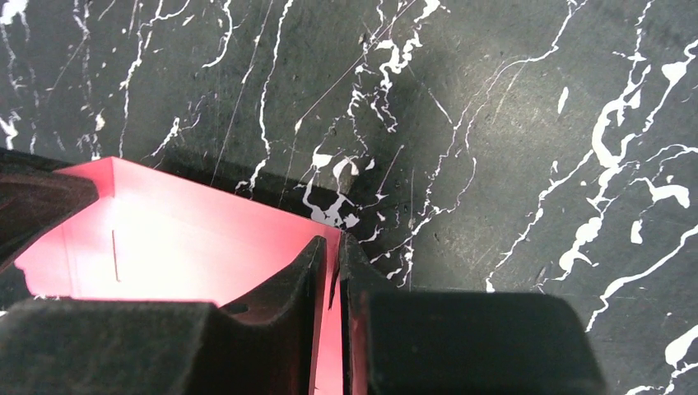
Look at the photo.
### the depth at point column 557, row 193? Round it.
Roughly 6 inches.

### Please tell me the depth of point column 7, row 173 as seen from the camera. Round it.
Roughly 5 inches.

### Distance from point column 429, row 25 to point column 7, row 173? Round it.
Roughly 7 inches.

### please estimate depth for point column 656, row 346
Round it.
Roughly 7 inches.

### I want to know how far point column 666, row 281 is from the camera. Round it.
Roughly 6 inches.

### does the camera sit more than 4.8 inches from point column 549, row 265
Yep.

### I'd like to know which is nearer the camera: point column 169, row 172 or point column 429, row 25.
Point column 429, row 25.

